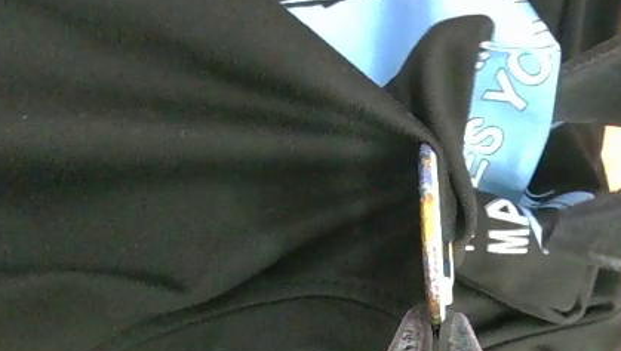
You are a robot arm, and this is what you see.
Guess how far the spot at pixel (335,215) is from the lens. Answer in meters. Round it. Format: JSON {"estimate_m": 0.18}
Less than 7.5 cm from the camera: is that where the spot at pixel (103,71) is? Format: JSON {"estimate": false}
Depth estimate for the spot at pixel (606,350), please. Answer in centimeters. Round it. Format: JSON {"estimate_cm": 26}
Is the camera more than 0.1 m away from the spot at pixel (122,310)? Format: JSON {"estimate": true}
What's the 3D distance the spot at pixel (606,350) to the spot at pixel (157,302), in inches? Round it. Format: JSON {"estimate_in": 7}
